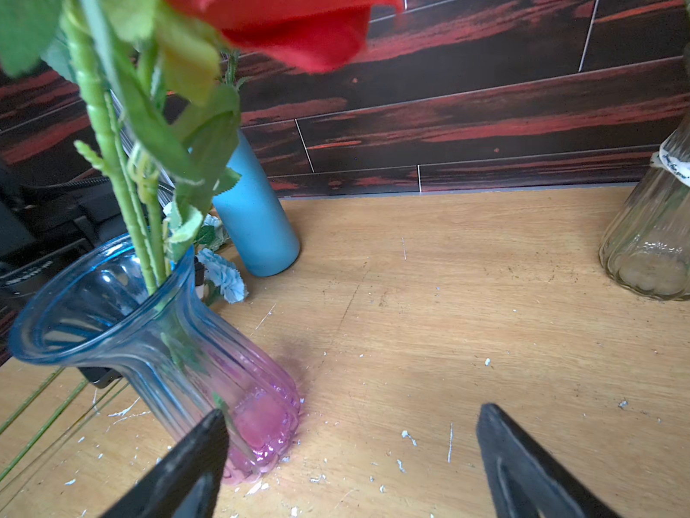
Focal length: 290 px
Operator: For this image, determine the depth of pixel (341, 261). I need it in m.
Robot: 0.471
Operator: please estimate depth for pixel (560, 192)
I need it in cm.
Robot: 45.9
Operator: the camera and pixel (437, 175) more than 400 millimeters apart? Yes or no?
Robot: Yes.
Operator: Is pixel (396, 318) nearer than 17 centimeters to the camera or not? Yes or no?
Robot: No.
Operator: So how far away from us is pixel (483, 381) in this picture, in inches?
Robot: 11.6
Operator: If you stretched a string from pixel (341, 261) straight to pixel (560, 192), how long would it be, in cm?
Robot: 36.4
